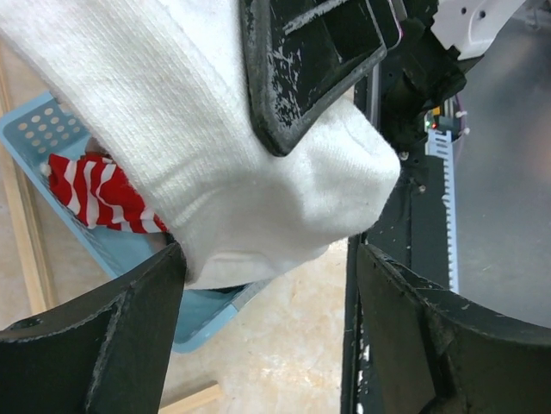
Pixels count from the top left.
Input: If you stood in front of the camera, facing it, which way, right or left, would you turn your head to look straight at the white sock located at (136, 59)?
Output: right
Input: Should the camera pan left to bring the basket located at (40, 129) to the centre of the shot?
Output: yes
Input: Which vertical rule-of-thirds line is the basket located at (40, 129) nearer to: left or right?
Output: left
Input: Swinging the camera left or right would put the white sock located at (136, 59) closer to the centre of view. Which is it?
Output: left
